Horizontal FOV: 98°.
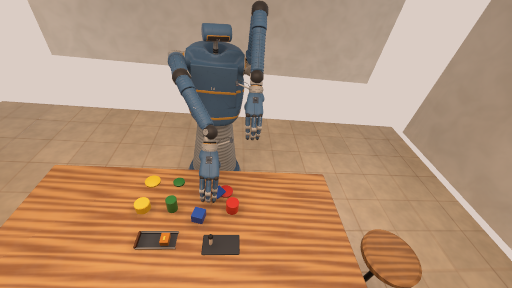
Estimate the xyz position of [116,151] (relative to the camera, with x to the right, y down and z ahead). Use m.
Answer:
(-1.726, 0.093, 2.776)

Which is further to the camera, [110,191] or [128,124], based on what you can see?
[128,124]

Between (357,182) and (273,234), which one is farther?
(357,182)

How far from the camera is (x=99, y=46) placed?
458.0 centimetres

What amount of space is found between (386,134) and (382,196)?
152.2 cm

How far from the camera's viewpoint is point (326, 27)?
182.09 inches

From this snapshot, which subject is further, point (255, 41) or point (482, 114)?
point (482, 114)

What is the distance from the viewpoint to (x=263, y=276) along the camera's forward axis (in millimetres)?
1009

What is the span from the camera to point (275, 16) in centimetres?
443.5

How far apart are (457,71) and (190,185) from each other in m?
3.767

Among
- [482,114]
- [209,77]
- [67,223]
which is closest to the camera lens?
[67,223]

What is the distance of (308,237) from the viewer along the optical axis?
3.871 ft

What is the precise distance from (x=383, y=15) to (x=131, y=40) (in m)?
5.134

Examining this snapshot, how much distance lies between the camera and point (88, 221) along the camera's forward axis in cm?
110.4

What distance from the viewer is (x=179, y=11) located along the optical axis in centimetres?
427.5

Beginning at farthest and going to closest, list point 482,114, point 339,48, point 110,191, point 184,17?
point 339,48, point 184,17, point 482,114, point 110,191

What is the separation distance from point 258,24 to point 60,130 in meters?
3.097

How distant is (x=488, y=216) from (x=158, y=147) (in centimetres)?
405.8

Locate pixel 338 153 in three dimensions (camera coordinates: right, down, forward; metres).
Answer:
(1.205, 0.139, 3.277)

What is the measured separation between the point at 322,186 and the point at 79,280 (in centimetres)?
131.0

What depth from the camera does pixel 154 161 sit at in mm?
2725

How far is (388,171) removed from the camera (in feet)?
10.189

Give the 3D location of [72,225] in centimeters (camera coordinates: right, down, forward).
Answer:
(-88.3, 39.2, 108.0)
